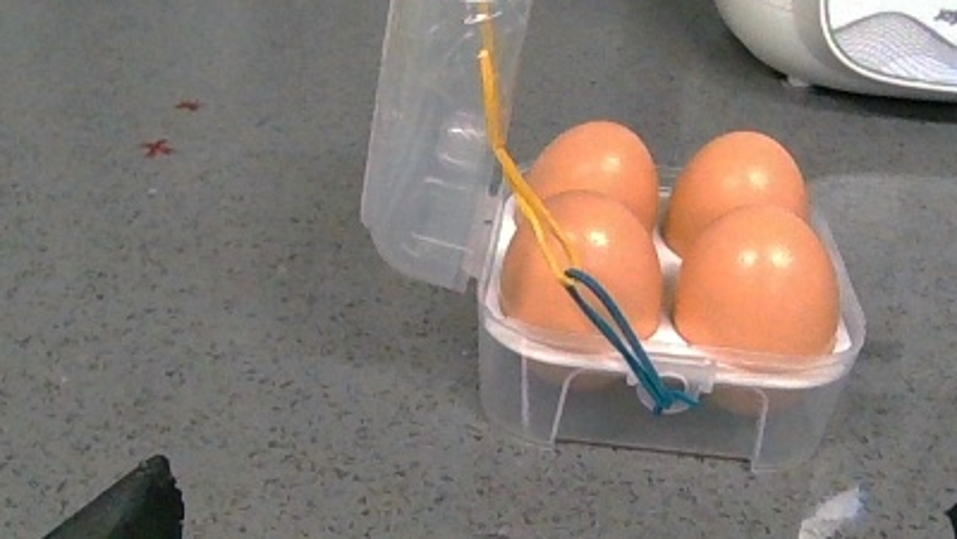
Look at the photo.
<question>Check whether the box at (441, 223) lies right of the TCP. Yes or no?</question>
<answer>No.</answer>
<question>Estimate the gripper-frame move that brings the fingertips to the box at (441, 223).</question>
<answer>Left by 1.9 cm, down by 3.5 cm, forward by 13.7 cm.</answer>
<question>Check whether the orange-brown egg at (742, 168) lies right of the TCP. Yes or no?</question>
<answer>Yes.</answer>
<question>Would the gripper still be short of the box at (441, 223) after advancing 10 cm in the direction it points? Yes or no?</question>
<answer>Yes.</answer>
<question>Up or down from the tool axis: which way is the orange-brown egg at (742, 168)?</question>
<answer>Down.</answer>
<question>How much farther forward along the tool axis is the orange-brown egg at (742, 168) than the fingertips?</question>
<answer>~17.3 cm.</answer>
